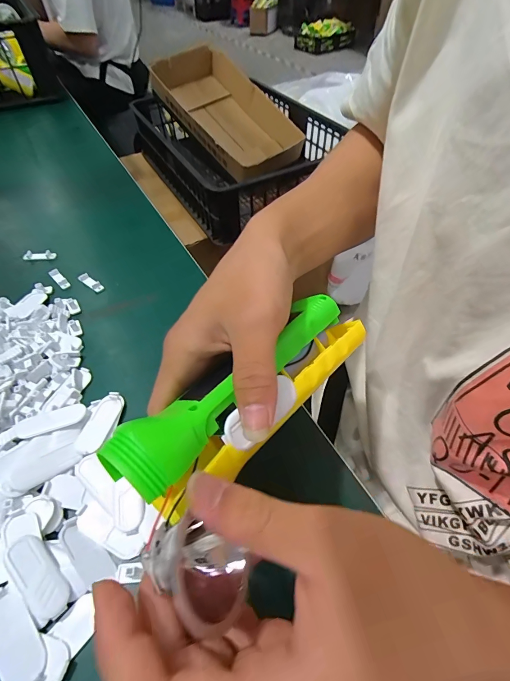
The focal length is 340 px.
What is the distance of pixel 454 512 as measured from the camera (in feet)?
0.855

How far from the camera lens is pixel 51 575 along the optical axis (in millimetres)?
201

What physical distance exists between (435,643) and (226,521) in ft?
0.260

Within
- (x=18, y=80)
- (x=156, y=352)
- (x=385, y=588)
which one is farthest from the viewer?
(x=18, y=80)

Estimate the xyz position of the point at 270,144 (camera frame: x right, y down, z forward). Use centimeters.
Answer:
(4.4, -57.4, 100.4)

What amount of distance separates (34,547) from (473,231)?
31.4 cm

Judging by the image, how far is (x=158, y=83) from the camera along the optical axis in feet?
3.060

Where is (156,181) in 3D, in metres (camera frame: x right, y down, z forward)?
(-0.268, -0.429, 0.930)

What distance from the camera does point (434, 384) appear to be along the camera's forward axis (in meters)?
0.240

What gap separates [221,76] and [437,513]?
118.2 centimetres

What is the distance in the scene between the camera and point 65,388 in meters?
0.290

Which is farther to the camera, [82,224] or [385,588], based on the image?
[82,224]

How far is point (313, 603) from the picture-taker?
0.109m

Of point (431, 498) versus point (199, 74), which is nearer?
point (431, 498)

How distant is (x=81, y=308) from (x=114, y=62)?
1.344m

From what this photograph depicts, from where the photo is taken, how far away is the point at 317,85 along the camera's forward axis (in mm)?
1238

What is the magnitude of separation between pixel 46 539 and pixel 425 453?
11.07 inches

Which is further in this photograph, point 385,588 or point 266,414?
point 266,414

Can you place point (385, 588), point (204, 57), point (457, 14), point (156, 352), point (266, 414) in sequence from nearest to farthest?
point (385, 588), point (266, 414), point (457, 14), point (156, 352), point (204, 57)

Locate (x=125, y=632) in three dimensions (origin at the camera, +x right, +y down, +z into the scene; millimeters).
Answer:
(-39, 89, 104)

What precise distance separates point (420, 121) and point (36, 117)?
0.788m

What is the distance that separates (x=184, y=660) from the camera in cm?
11.3

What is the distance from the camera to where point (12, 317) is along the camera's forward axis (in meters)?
0.331
